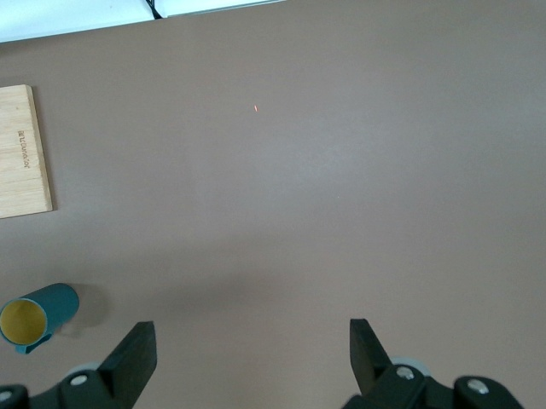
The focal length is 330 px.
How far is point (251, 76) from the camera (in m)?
0.621
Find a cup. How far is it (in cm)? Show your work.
Pixel: (31, 317)
Endpoints: (25, 295), (52, 333)
Span in pixels = √((52 − 25)² + (333 − 295)²) = 47 px
Actual span ≈ 8.0 cm
Depth = focal length × actual span ÷ span in pixels = 330 × 8.0 ÷ 47 = 56.2 cm
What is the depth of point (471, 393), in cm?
9.3
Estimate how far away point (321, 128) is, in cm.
62.5
